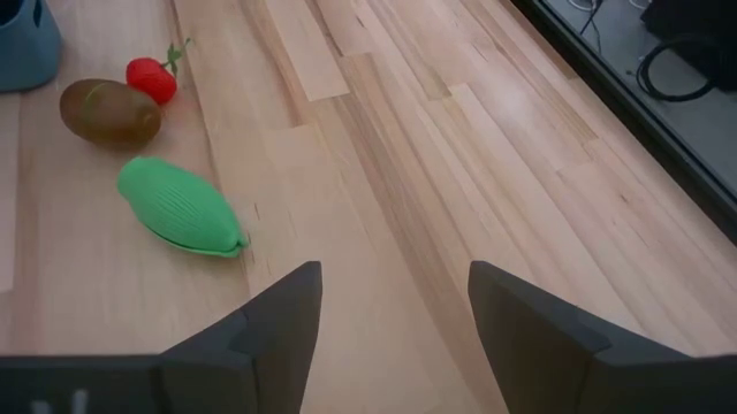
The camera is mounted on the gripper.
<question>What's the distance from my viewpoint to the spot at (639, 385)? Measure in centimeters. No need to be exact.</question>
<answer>5 cm.</answer>
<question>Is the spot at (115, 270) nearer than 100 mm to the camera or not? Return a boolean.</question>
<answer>false</answer>
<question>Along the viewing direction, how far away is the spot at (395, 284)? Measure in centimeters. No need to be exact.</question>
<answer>Approximately 27 cm.</answer>
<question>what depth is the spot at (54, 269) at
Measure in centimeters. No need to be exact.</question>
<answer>Roughly 25 cm.</answer>
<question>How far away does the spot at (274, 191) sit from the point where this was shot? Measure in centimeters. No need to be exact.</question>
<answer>29 cm or so.</answer>
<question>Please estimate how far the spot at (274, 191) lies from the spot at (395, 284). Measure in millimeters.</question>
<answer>About 118 mm.</answer>
